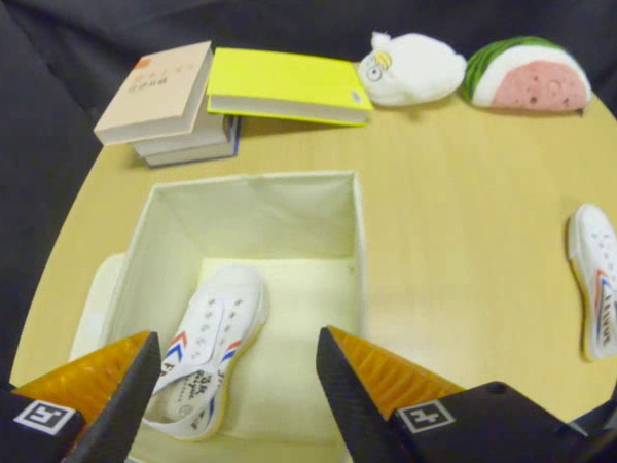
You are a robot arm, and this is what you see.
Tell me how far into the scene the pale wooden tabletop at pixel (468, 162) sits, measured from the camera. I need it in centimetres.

about 46.3 centimetres

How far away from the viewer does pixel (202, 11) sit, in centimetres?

about 54.7 centimetres

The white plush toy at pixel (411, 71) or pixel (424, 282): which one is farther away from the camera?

the white plush toy at pixel (411, 71)

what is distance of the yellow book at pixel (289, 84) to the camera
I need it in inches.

about 18.6 inches

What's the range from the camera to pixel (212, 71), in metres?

about 0.449 metres

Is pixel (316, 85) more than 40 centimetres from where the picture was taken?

yes

